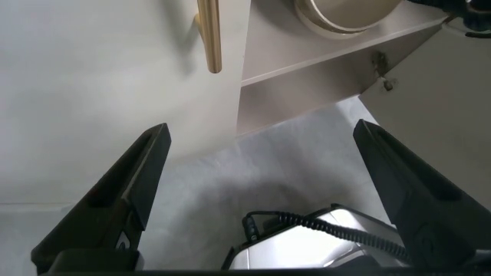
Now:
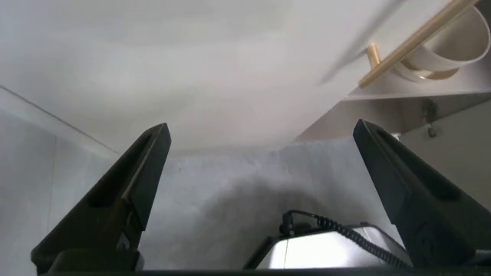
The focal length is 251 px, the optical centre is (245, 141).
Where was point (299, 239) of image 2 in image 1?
[263, 243]
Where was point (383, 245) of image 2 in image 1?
[357, 225]
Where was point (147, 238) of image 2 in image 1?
hidden
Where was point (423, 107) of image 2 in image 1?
[373, 60]
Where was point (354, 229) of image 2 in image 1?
[321, 217]
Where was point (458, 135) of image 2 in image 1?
[413, 81]
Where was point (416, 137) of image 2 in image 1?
[375, 94]
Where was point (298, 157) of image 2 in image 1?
[260, 146]
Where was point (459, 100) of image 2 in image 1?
[405, 43]
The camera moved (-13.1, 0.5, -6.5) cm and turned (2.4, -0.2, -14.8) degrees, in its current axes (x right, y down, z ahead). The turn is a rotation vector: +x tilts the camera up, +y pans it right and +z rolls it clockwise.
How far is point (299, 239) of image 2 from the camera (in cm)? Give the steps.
Match in image 1: (263, 243)
Lens distortion: small
Corrected for the turn = (263, 243) rotated by (-2.4, 0.2, 14.8) degrees = (236, 257)
Disparity in x = 236 - 299 = -63 px
Pixels from centre = 236 - 245 = -9 px
Depth = (focal length * move right - pixels from centre * move ahead) / disparity = (251 * (-13.1) - (-9) * (-6.5)) / (-63) = (-3288.1 - 58.5) / (-63) = -3346.6 / (-63) = 53.1 cm
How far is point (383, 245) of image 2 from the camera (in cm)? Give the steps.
Match in image 1: (357, 225)
Lens distortion: small
Corrected for the turn = (357, 225) rotated by (-2.4, 0.2, 14.8) degrees = (333, 264)
Disparity in x = 333 - 383 = -50 px
Pixels from centre = 333 - 245 = 88 px
Depth = (focal length * move right - pixels from centre * move ahead) / disparity = (251 * (-13.1) - 88 * (-6.5)) / (-50) = (-3288.1 - (-572)) / (-50) = -2716.1 / (-50) = 54.3 cm
